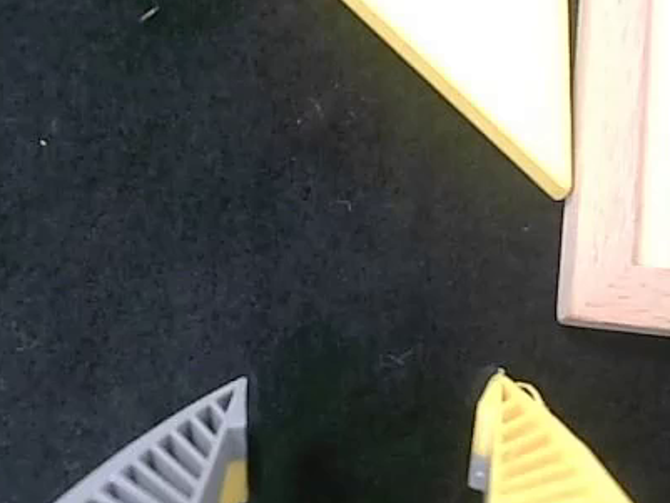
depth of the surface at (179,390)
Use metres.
0.134 m

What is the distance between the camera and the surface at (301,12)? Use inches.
5.8 in

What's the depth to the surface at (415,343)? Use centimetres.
13.5 cm

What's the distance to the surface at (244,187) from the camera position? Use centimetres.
14.1 cm

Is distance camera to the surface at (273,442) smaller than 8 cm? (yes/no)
No

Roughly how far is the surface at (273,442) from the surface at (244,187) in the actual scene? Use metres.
0.047 m

